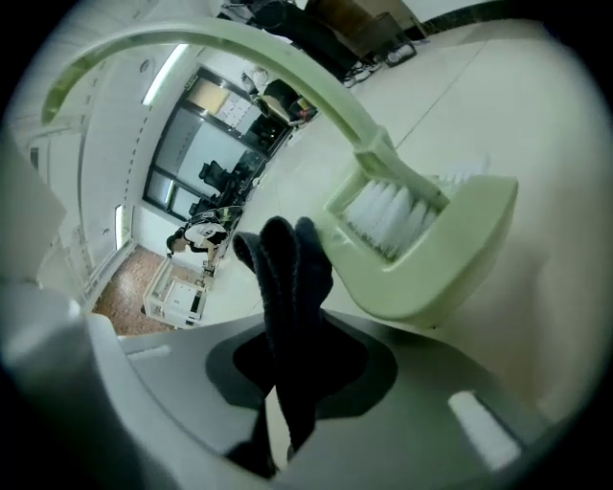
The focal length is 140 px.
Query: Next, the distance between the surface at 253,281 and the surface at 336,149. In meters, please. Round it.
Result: 0.50m.
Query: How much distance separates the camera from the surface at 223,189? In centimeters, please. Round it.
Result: 258cm.
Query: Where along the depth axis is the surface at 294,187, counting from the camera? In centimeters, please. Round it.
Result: 54cm.
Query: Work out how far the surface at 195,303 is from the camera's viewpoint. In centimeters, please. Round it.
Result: 282cm.
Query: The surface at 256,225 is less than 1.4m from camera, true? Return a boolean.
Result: True
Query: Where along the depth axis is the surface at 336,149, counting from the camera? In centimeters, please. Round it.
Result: 40cm.
